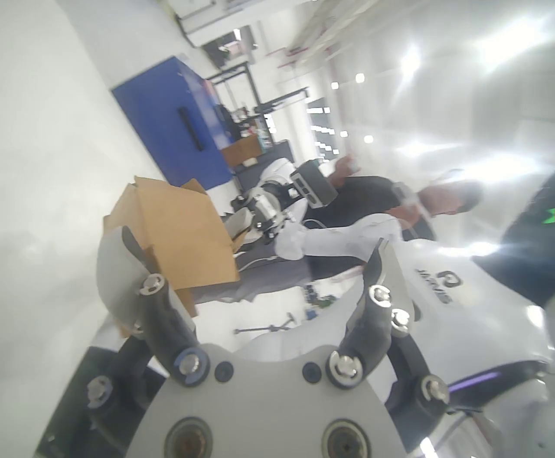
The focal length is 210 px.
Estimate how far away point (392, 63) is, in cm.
454.9
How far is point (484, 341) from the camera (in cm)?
27.2
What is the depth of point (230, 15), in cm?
518.7
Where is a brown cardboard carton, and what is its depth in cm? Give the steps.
Pixel: (245, 148)
Edge pixels: (237, 140), (246, 159)
Size in the image = √((246 - 237)² + (159 - 140)²) = 21 px
Real size ≈ 8.3 cm
Depth = focal length · real size / size in the image = 210 · 8.3 / 21 = 83.0 cm
